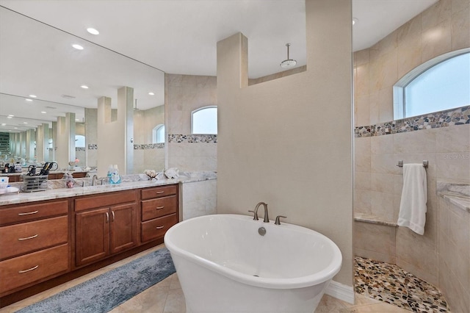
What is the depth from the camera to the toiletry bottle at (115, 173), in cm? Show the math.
Opposite edges: (113, 164), (116, 184)
Physical span parallel to the image plane ≈ 26.2 cm
Span in the image = √((116 - 113)² + (184 - 164)²) = 20 px
Focal length ≈ 210 px
Depth = focal length × physical span / span in the image = 210 × 26.2 / 20 = 275.1 cm
